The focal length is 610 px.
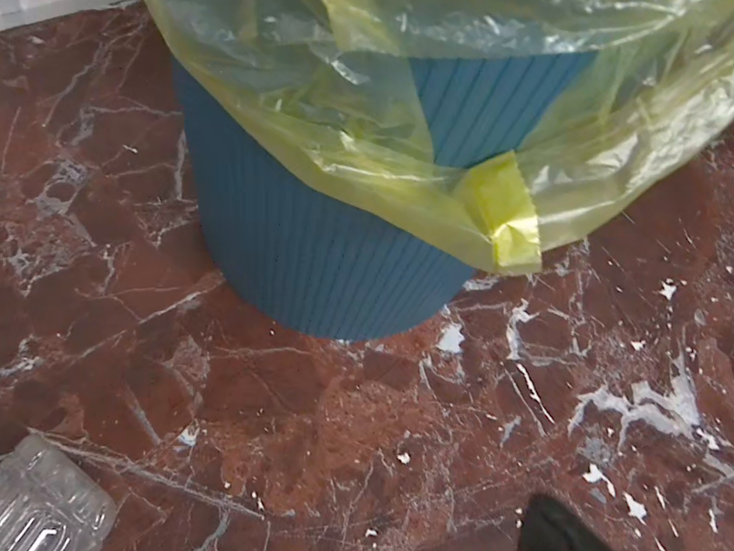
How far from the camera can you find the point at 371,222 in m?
0.27

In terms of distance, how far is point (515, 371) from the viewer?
1.363ft

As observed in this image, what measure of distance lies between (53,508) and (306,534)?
13.4cm

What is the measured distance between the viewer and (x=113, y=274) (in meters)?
0.38

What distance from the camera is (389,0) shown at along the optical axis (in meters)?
0.14

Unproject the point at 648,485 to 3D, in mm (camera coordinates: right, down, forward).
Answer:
(150, 105, 403)

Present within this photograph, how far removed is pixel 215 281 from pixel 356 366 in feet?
0.34

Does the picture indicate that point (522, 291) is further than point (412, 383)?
Yes

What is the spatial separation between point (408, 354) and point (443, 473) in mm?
65

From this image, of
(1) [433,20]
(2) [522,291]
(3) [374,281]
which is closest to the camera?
(1) [433,20]

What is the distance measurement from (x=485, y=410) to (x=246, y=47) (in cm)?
28.0

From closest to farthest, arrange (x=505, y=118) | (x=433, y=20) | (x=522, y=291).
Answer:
(x=433, y=20), (x=505, y=118), (x=522, y=291)

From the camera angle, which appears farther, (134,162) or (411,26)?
(134,162)

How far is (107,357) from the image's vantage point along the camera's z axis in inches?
14.15

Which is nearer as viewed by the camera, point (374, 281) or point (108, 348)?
point (374, 281)

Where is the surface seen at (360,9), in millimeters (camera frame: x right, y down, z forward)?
(-2, -58, 140)

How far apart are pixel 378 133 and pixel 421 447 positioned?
0.22 metres

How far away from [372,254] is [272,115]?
10.2 centimetres

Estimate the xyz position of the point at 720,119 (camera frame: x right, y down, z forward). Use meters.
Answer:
(0.105, -0.046, 0.209)

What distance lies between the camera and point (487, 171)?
0.22m

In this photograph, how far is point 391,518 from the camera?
1.183 ft

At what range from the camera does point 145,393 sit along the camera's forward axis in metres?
0.36

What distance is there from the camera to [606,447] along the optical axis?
40.7cm
